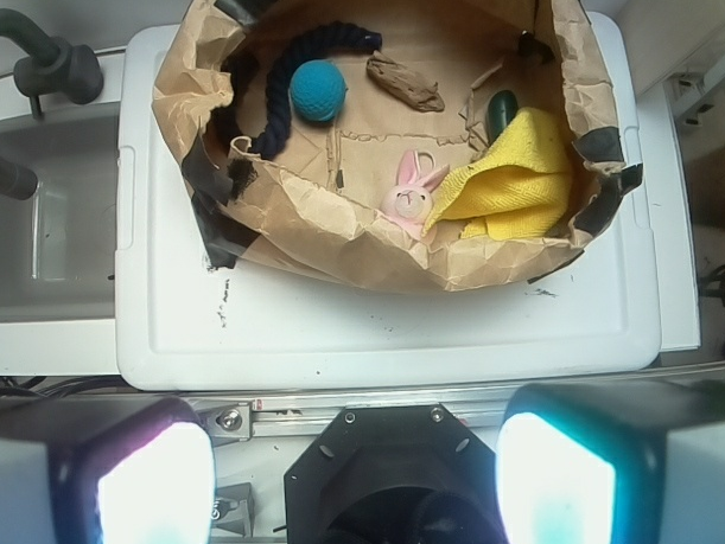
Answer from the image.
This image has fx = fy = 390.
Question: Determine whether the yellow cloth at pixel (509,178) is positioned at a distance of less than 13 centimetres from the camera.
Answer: Nope.

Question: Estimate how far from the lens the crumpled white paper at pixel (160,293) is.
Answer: The camera can't see the crumpled white paper from here.

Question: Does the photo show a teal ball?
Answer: Yep.

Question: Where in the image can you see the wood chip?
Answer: (405,83)

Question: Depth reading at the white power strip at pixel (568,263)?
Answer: I can't answer that: there isn't a white power strip in the photo.

